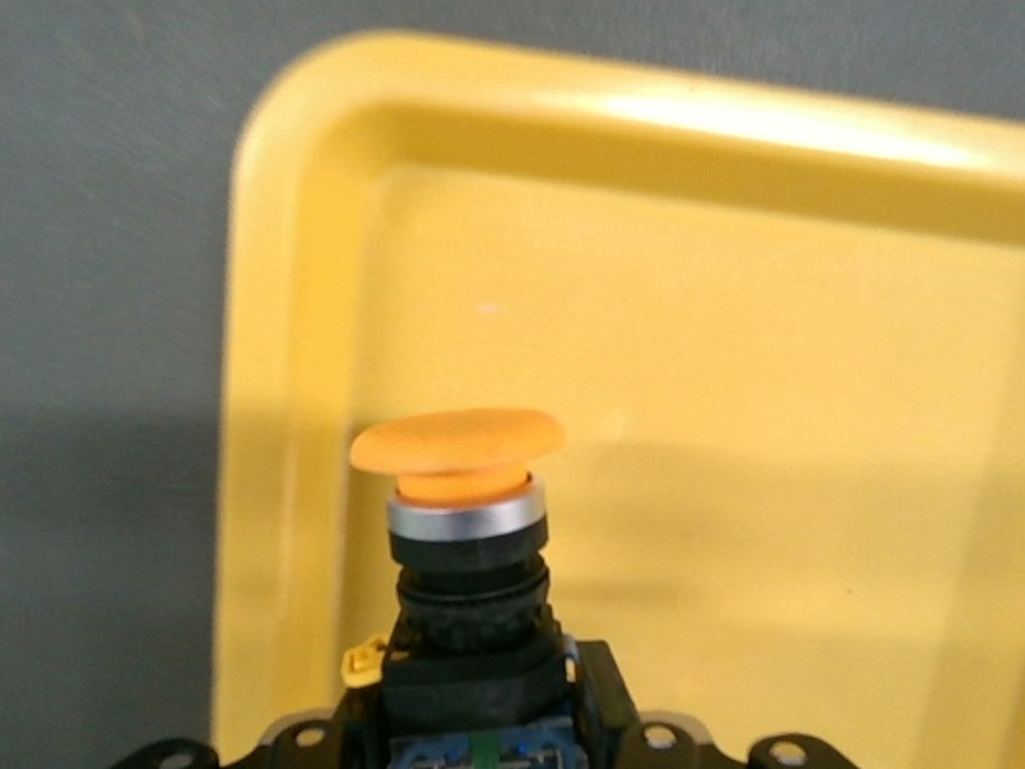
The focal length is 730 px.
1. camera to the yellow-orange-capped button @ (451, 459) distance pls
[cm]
About 13.0 cm.
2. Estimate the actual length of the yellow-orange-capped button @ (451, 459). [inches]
About 1.5 in.
